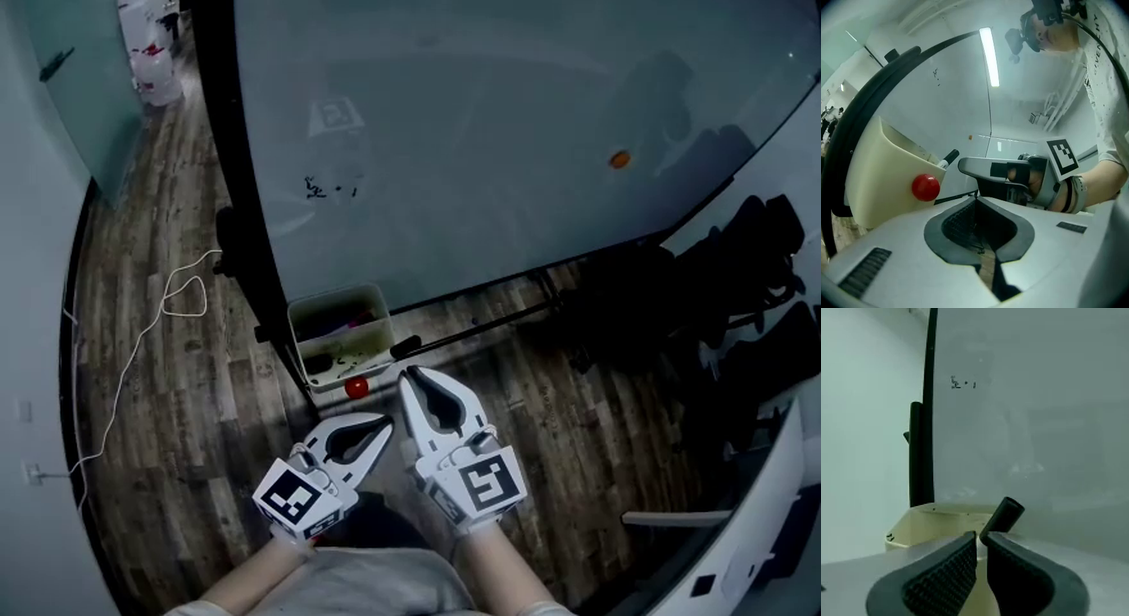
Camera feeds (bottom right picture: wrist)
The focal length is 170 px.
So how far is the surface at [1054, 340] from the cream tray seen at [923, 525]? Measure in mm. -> 331
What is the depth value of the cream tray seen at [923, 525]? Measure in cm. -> 20.3
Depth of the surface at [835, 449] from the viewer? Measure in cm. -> 122.5
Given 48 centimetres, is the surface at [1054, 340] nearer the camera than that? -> Yes
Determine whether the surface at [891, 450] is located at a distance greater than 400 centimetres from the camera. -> No
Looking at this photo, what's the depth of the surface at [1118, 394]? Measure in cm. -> 19.1
